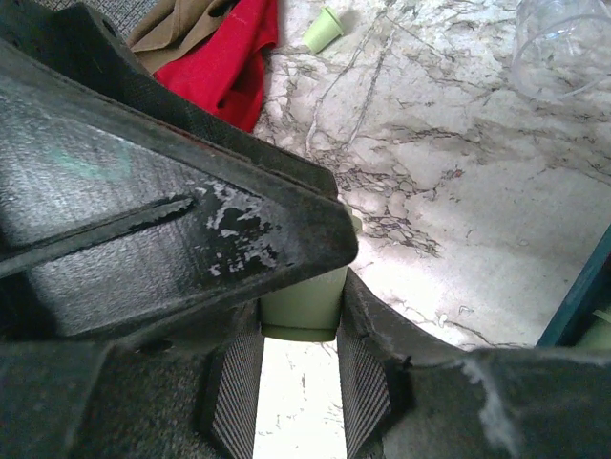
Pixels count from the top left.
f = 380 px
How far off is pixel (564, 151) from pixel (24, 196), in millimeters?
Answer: Around 308 mm.
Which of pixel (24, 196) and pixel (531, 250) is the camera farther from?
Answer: Pixel (531, 250).
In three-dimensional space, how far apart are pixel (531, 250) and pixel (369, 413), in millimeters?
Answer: Around 212 mm.
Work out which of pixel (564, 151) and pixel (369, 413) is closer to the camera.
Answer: Pixel (369, 413).
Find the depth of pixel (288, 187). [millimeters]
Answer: Around 74 mm.
